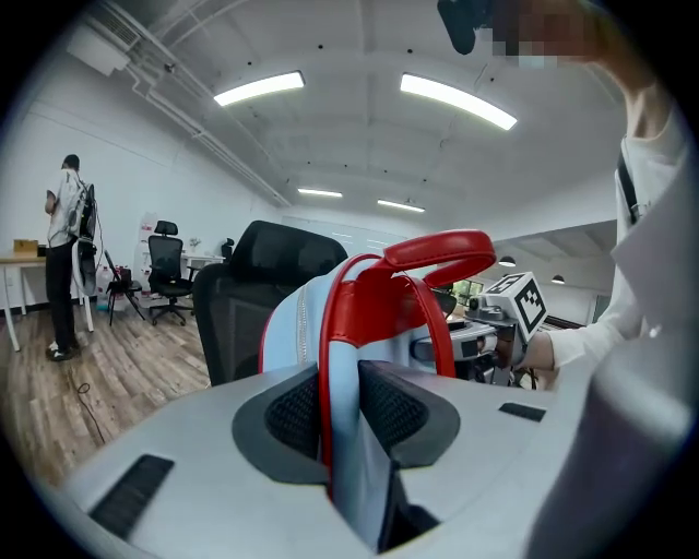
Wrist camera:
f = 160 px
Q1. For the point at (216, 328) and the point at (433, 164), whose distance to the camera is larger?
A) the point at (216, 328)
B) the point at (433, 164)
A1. B)

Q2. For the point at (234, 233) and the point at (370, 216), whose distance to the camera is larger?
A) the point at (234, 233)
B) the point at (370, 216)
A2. B)

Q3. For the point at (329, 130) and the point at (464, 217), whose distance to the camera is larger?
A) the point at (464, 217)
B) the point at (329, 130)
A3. A)

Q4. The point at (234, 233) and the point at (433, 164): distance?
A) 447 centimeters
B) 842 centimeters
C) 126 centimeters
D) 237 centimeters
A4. A)

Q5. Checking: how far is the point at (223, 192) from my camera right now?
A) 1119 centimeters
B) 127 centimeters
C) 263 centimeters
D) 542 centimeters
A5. C)

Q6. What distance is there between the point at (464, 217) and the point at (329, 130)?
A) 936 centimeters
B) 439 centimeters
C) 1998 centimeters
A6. B)

